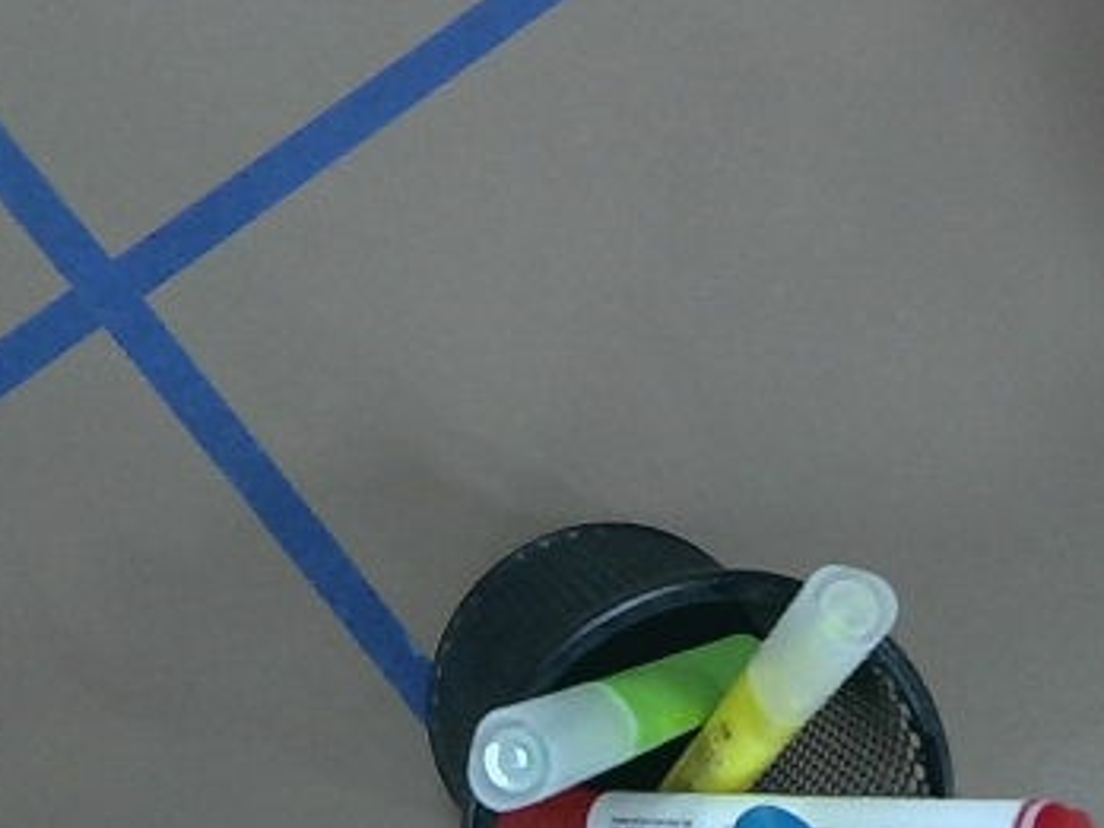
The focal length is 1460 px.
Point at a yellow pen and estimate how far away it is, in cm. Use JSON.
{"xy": [839, 613], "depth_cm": 23.9}
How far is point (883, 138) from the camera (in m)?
0.359
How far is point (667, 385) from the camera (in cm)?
34.8
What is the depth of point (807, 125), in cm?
35.4
